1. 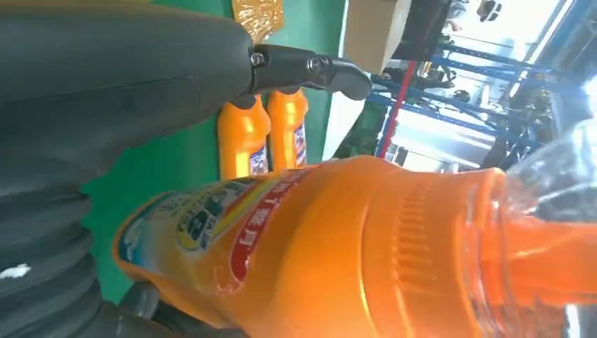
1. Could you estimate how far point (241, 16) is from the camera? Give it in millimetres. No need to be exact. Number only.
407
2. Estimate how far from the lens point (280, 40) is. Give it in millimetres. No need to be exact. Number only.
533
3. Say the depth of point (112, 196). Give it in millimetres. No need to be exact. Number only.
319
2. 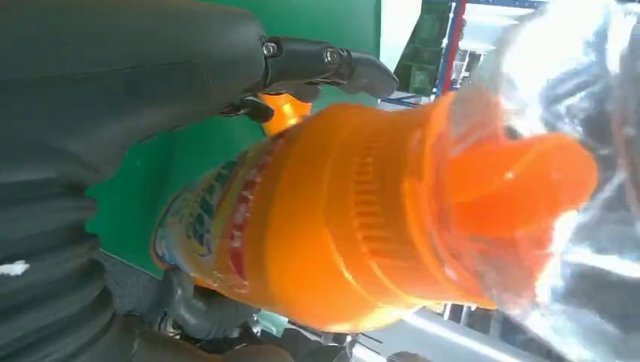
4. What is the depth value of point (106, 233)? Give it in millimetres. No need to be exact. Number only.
293
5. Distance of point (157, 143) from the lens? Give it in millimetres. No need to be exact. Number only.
321
